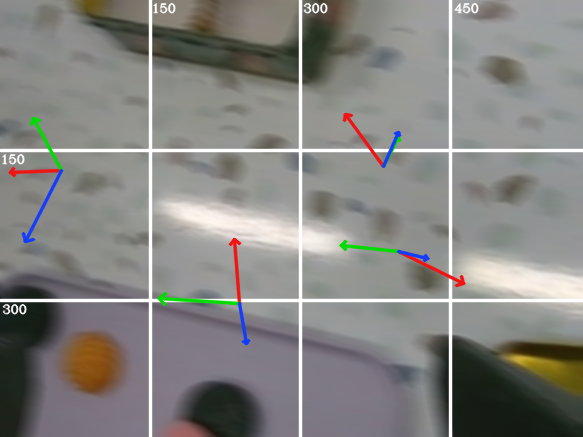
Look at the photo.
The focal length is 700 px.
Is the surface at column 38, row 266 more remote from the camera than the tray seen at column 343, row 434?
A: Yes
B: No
A: Yes
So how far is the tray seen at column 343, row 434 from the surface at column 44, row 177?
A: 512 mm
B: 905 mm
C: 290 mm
C: 290 mm
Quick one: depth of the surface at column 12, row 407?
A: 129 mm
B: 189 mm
A: 129 mm
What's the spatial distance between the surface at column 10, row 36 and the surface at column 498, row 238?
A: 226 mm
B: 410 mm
B: 410 mm
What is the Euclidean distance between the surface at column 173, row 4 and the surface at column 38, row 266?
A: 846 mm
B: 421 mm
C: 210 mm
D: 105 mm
C: 210 mm
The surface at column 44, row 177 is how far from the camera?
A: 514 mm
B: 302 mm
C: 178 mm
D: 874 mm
A: 514 mm
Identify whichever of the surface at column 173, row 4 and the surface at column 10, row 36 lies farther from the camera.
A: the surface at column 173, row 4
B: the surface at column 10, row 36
B: the surface at column 10, row 36
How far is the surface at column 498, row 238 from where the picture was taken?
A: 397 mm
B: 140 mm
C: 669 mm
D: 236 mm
A: 397 mm
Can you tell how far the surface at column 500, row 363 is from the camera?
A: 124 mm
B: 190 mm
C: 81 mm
A: 124 mm
